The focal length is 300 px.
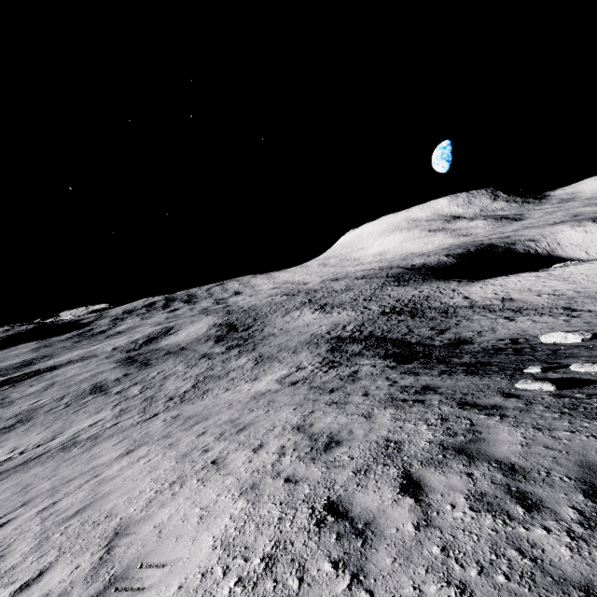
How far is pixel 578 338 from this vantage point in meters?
12.9

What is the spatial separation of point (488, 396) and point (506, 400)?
51cm

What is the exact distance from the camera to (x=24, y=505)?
8.67 m

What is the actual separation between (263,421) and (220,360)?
24397 millimetres

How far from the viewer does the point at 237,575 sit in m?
3.21

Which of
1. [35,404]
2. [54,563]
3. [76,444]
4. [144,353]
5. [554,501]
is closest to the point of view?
[554,501]

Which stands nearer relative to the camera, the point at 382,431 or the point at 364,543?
the point at 364,543

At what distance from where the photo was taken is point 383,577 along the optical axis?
2.66 meters

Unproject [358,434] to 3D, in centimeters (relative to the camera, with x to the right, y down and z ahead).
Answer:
(126, 285, 626)

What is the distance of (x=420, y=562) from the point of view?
274 centimetres

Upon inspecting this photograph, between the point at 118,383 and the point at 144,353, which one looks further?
the point at 144,353

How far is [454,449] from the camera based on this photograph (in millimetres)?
4621

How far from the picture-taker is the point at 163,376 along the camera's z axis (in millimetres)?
31062

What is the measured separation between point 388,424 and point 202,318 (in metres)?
76.8

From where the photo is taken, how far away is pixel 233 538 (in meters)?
3.85

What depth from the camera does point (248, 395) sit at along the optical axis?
625 inches

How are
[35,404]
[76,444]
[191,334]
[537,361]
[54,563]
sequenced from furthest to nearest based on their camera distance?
[191,334], [35,404], [76,444], [537,361], [54,563]

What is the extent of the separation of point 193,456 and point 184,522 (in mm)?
3512

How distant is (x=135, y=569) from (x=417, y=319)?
3491cm

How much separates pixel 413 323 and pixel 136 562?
107 feet

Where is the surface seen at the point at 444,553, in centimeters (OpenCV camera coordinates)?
(136, 237, 277)

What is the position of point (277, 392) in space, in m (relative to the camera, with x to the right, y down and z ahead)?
(-1.05, 4.70, 14.97)

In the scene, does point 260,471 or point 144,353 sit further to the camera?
point 144,353
